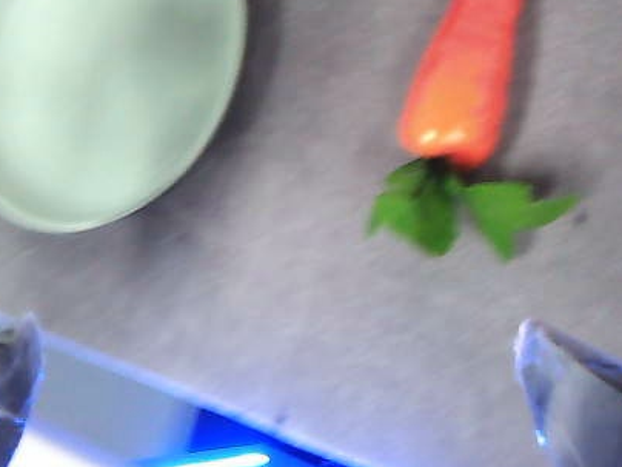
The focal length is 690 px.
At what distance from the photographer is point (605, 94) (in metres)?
0.298

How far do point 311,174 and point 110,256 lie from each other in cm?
12.7

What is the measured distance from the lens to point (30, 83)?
0.424 m

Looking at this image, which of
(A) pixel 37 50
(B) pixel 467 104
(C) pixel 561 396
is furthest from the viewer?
(A) pixel 37 50

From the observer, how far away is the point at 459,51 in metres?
0.293

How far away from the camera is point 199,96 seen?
1.232 ft

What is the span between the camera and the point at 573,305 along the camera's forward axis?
0.294 m

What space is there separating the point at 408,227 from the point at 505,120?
0.074 m

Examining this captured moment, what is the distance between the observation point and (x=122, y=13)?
15.87 inches

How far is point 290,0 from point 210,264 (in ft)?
0.476

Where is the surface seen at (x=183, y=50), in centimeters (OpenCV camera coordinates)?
(-7.1, -10.3, 38.3)

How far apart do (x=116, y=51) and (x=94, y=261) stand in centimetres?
12.3

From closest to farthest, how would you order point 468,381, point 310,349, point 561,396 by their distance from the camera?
point 561,396
point 468,381
point 310,349

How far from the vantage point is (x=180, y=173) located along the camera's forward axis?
35.8 cm

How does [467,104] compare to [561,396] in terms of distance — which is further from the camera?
[467,104]

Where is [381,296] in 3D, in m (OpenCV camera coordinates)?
(0.032, 0.029, 0.325)

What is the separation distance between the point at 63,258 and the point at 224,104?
0.446 feet

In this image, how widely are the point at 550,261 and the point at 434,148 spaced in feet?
0.226

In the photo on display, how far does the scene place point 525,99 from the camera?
0.311 meters

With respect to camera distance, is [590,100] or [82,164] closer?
[590,100]

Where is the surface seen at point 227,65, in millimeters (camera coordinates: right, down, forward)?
(-45, -90, 369)

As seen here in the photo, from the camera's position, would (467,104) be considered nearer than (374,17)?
Yes

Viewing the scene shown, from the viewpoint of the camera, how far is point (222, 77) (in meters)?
0.369
